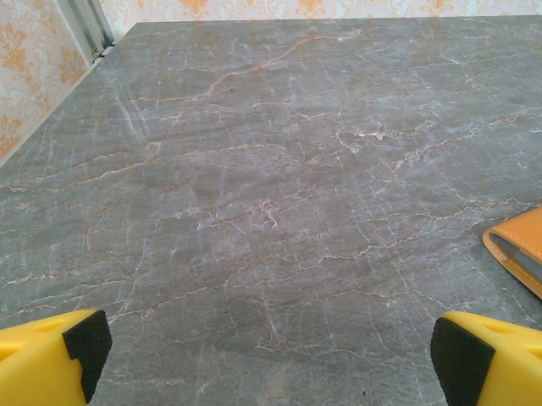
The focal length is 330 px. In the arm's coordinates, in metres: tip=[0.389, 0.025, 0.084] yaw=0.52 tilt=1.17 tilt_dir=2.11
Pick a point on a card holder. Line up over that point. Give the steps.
Card holder: at (518, 245)
Spot straight below the gripper: (280, 389)
Error right in the picture ≈ 0.123 m
Error up in the picture ≈ 0.058 m
Picture right, in the arm's axes = (cos(yaw), sin(yaw)) = (cos(0.52), sin(0.52)) = (0.868, 0.497)
Picture up, in the arm's axes = (-sin(yaw), cos(yaw)) = (-0.497, 0.868)
Move = error right × picture right + error up × picture up = 0.123 × (0.868, 0.497) + 0.058 × (-0.497, 0.868) = (0.078, 0.111) m
Goal = tip + move = (0.389, 0.025) + (0.078, 0.111) = (0.467, 0.136) m
Distance to move = √(0.078² + 0.111²) = 0.136 m
Already lined up (within 0.02 m)? 0.136 ≥ 0.02, so no
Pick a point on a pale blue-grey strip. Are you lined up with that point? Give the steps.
Pale blue-grey strip: at (530, 260)
Spot straight below the gripper: (280, 389)
Error right in the picture ≈ 0.134 m
Error up in the picture ≈ 0.057 m
Picture right, in the arm's axes = (cos(yaw), sin(yaw)) = (cos(0.52), sin(0.52)) = (0.868, 0.497)
Picture up, in the arm's axes = (-sin(yaw), cos(yaw)) = (-0.497, 0.868)
Move = error right × picture right + error up × picture up = 0.134 × (0.868, 0.497) + 0.057 × (-0.497, 0.868) = (0.088, 0.116) m
Goal = tip + move = (0.389, 0.025) + (0.088, 0.116) = (0.477, 0.141) m
Distance to move = √(0.088² + 0.116²) = 0.146 m
Lined up (within 0.02 m)? 0.146 ≥ 0.02, so no
